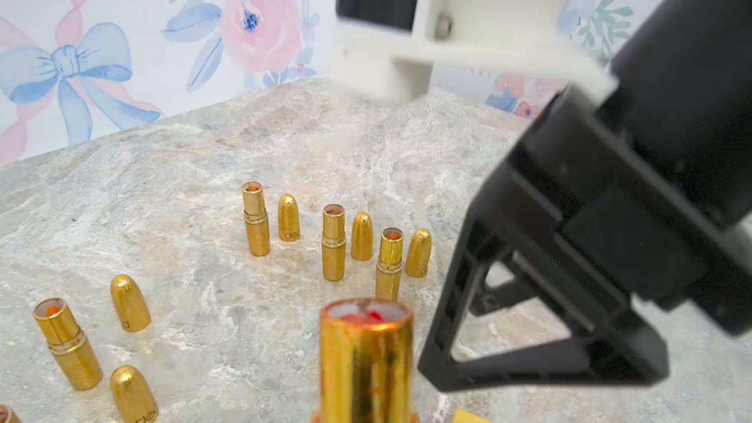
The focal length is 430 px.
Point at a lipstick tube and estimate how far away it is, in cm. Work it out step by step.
Position in the image: (69, 347)
Endpoints: (46, 299), (90, 388)
Span in pixels = sqrt((90 - 46)^2 + (388 - 299)^2) = 99 px
Actual span ≈ 6.0 cm
Depth = focal length * actual span / span in pixels = 430 * 6.0 / 99 = 26.1 cm
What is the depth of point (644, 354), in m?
0.117
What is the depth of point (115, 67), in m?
0.534
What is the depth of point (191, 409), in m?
0.270
